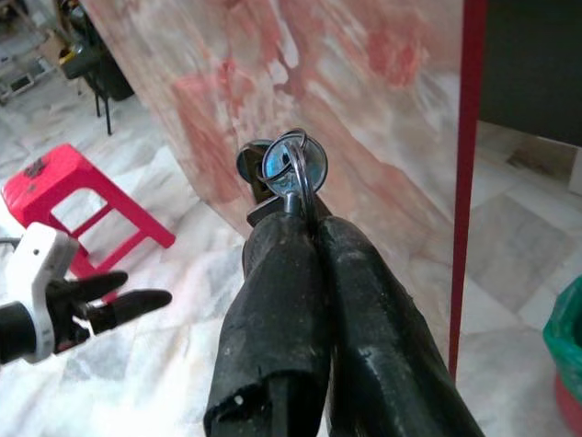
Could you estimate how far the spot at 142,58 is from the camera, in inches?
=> 25.3 in.
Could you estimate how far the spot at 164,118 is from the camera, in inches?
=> 32.4 in.
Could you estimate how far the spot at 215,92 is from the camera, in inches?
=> 18.1 in.
